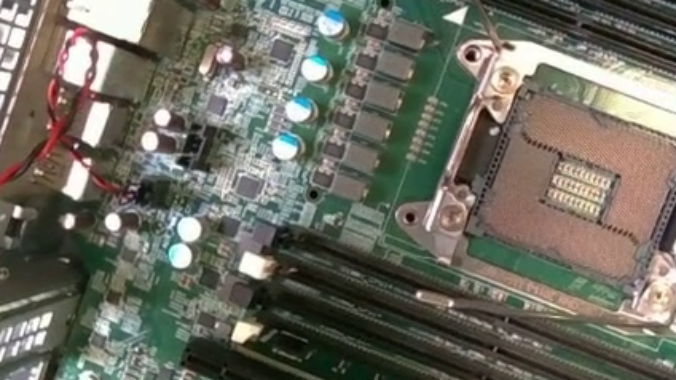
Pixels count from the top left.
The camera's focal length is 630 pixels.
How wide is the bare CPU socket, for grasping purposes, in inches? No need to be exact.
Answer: 2
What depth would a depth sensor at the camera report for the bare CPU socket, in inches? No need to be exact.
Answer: 8
